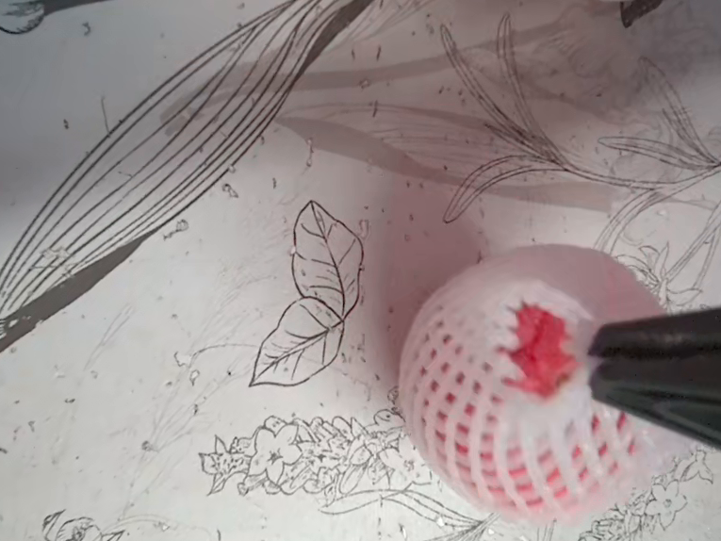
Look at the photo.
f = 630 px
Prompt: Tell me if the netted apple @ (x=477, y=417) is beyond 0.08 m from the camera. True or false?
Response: true

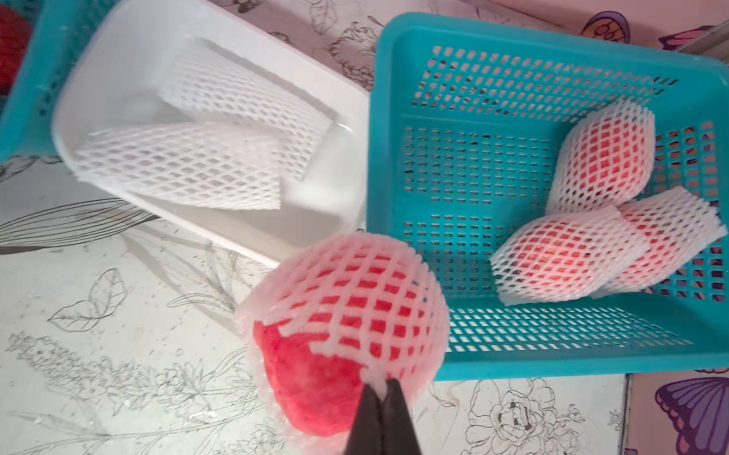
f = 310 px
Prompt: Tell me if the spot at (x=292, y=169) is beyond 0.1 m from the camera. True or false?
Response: true

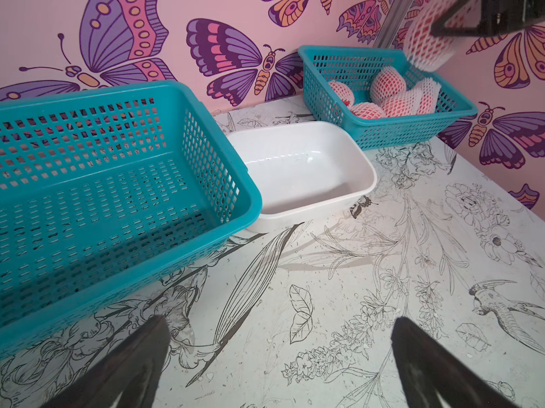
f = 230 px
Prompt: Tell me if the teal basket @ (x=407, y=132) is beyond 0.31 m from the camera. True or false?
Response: true

